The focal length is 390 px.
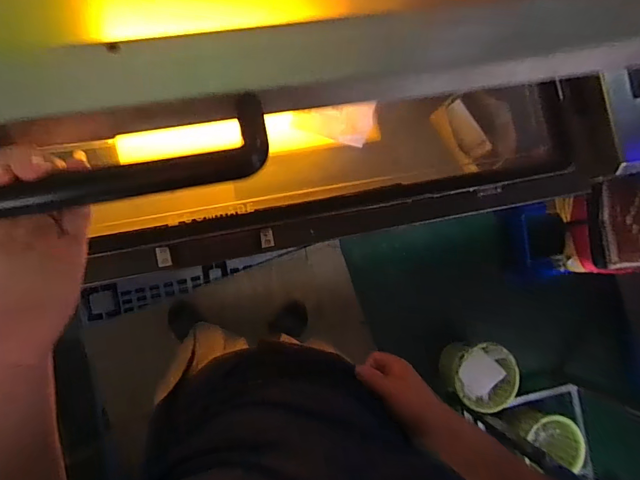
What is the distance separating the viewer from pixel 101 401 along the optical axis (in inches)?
49.89

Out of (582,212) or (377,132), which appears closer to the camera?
(377,132)

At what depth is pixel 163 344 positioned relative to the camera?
1371 millimetres

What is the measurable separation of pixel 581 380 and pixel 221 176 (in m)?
2.460

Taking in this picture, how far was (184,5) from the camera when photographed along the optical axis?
3.059 feet

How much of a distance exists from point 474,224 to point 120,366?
4.762ft

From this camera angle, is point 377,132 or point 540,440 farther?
point 540,440

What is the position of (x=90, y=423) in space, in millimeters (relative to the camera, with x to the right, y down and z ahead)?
(-732, 586, 1236)

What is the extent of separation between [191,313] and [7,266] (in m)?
1.229

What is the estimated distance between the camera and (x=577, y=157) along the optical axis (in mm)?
737

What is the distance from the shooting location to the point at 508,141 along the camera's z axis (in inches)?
34.86

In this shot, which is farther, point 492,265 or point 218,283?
point 492,265

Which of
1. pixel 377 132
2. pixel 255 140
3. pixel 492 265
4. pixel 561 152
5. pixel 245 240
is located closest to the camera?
pixel 255 140

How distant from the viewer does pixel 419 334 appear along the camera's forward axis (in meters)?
1.655

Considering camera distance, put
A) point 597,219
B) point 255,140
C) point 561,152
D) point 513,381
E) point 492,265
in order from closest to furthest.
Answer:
point 255,140 < point 561,152 < point 597,219 < point 513,381 < point 492,265

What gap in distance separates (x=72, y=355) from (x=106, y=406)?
201mm

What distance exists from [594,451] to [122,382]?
1801 millimetres

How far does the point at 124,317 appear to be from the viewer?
1.347 m

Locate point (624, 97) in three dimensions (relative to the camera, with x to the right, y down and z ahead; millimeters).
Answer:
(562, -264, 715)

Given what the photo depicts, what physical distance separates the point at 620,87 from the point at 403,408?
27.82 inches

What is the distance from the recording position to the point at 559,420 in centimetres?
151.8

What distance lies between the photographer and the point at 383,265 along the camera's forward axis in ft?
5.774

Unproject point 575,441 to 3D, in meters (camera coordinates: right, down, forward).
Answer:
(0.993, 0.782, 1.503)
